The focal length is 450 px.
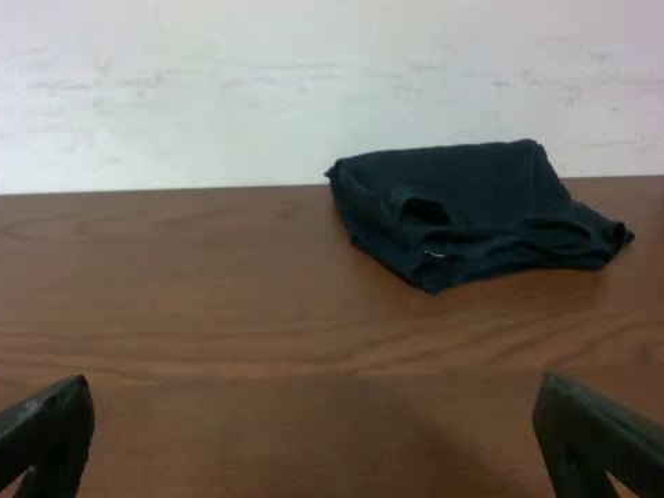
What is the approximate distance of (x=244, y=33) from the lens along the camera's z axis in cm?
51.7

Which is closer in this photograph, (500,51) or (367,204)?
(367,204)

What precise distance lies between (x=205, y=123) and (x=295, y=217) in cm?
17.3

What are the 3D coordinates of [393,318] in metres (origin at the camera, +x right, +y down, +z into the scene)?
(0.052, 0.059, 0.383)

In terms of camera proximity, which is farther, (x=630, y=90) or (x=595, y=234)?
(x=630, y=90)

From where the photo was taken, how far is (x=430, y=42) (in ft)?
1.77

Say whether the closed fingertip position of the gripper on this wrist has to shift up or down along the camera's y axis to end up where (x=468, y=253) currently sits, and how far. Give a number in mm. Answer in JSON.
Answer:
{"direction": "up", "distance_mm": 30}

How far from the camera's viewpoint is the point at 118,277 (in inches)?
16.92

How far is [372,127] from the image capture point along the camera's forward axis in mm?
586

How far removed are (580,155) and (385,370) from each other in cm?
47.8

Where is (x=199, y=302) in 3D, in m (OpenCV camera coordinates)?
(-0.119, 0.048, 0.398)

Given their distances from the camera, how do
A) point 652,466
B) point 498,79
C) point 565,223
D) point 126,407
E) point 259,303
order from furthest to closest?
point 498,79 > point 565,223 > point 259,303 > point 126,407 > point 652,466

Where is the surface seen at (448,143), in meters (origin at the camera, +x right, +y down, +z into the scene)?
(0.156, -0.141, 0.606)

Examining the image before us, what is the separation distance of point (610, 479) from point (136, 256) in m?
0.46

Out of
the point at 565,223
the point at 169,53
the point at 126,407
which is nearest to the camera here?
the point at 126,407

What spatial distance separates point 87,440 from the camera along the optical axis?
9.3cm

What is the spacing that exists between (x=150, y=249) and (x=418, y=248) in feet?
0.92

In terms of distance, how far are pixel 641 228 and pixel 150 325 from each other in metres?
0.53

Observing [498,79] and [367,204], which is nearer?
[367,204]

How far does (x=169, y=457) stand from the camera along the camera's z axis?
10.54 inches

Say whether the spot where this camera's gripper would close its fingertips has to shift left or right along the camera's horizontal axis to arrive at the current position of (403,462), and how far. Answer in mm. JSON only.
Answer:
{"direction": "right", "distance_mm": 47}

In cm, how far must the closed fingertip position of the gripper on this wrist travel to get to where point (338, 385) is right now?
23.3

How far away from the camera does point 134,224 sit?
0.52 m

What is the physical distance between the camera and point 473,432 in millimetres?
288

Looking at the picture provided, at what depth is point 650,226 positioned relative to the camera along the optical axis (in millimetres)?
529

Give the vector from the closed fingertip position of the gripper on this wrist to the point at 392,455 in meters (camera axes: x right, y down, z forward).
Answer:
(0.041, 0.091, 0.178)

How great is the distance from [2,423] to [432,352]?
313 mm
